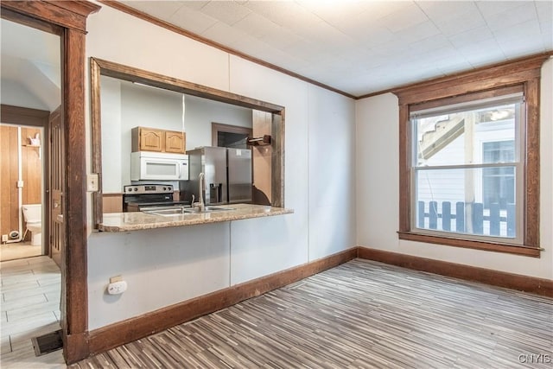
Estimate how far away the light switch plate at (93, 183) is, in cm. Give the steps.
Edge pixels: (93, 173), (93, 192)
True span ≈ 13.0 cm
Span in pixels = 192 − 173 = 19 px
Focal length ≈ 290 px
Distance from the camera = focal length × true span ÷ span in pixels = 290 × 13.0 ÷ 19 = 198.4 cm
